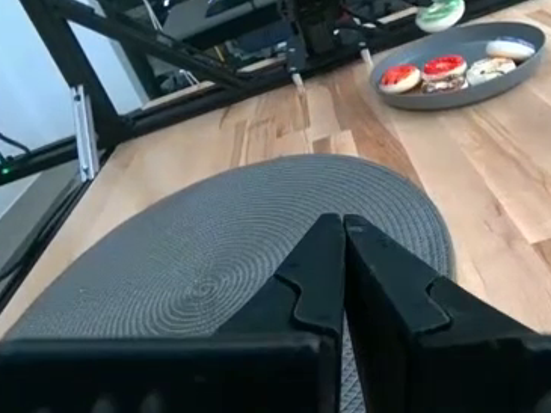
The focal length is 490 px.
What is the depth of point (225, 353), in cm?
3.5
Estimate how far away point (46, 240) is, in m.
0.545
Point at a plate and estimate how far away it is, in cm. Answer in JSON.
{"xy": [461, 41], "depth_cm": 62.5}
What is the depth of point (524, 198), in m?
0.340
